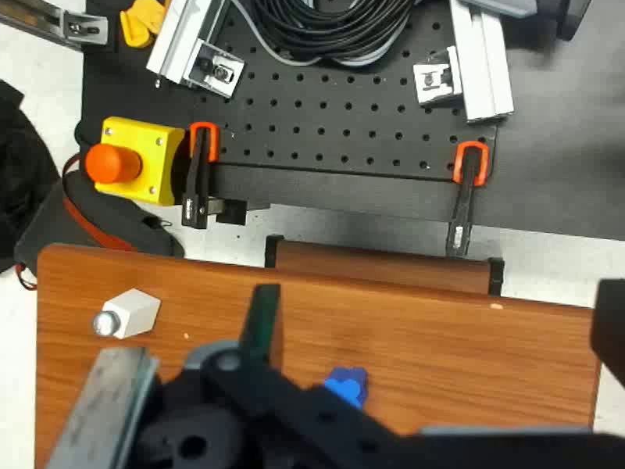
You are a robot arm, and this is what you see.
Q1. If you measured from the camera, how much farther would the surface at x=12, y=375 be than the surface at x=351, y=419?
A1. 1551 millimeters

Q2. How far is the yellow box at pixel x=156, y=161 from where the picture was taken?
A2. 562 millimeters

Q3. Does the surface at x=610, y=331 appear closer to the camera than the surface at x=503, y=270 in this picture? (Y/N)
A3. Y

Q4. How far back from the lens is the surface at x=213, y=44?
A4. 566 millimeters

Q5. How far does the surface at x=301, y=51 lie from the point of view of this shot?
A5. 534 millimeters

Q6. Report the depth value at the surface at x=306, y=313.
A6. 573 millimeters

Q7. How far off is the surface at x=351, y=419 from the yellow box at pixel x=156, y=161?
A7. 507 millimeters

